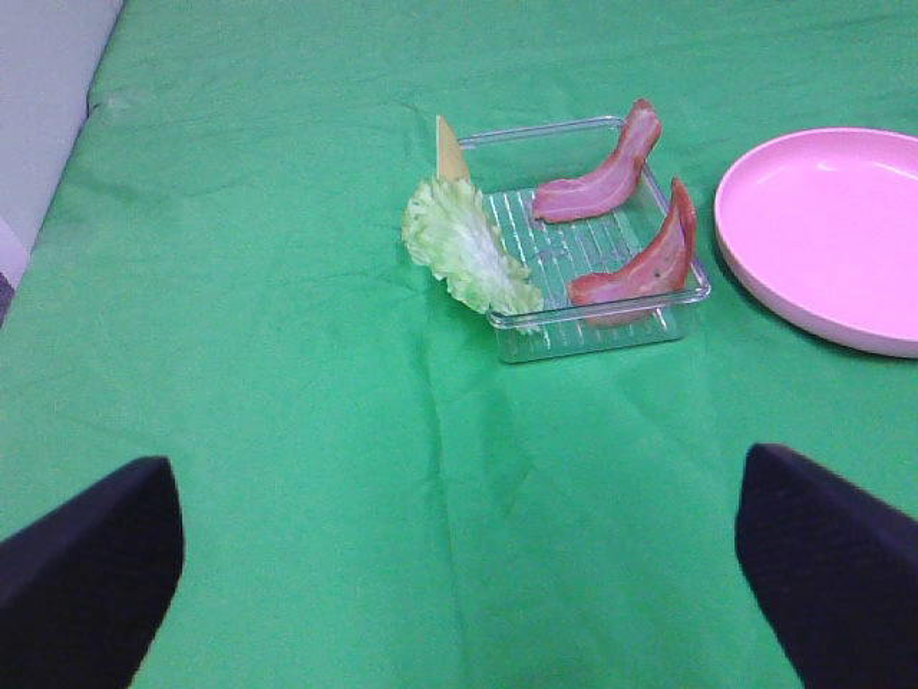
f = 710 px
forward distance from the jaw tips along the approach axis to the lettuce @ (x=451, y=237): 12.7 inches
